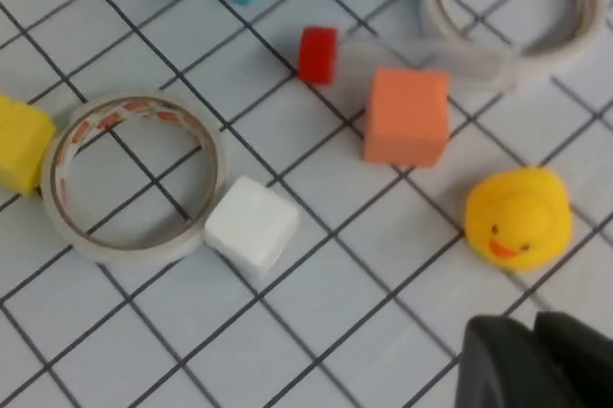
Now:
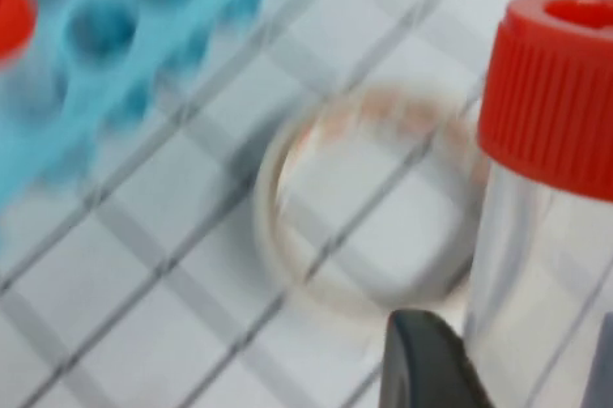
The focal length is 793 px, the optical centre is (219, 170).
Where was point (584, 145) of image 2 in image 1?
out of view
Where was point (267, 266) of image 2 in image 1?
[432, 34]
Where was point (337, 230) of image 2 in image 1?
[482, 15]
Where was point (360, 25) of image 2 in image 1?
out of view
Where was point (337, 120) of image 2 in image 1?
out of view
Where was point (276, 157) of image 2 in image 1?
out of view
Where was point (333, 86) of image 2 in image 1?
out of view
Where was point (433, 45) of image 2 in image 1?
out of view
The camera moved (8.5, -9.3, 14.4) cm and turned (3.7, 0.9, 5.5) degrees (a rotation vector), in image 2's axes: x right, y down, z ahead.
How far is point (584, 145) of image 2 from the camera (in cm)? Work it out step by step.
Same point in image 1: out of view, so can't triangulate
Depth by eye ≈ 9.3 cm
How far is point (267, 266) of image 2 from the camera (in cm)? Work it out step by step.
Same point in image 1: (432, 34)
Lens distortion: small
Without the rotation = (432, 34) rotated by (-3.7, -0.9, -5.5) degrees = (405, 68)
Disparity in y = 68 - 266 = -198 px
Pixels from centre = 68 - 170 = -102 px
Depth = (focal length × move down - pixels from centre × move ahead) / disparity = (793 × (-9.3) - (-102) × 14.4) / (-198) = (-7374.9 - (-1468.8)) / (-198) = -5906.1 / (-198) = 29.8 cm
